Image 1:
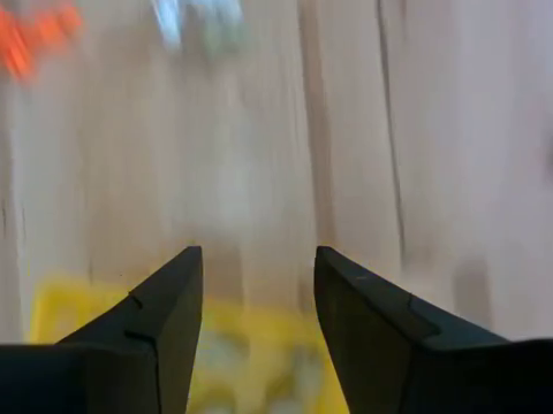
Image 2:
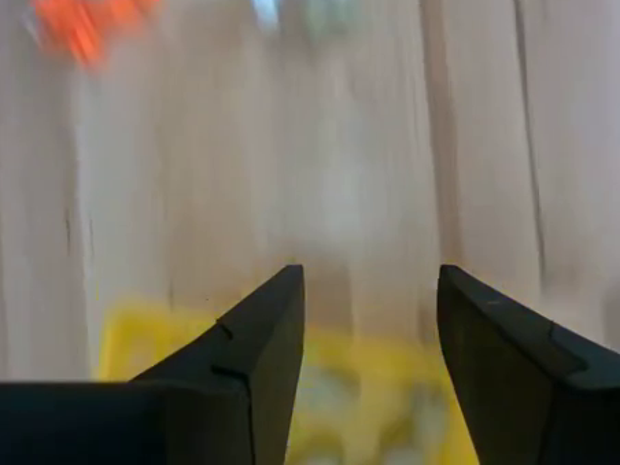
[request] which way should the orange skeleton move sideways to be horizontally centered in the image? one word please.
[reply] right
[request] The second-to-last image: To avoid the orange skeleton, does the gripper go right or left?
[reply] right
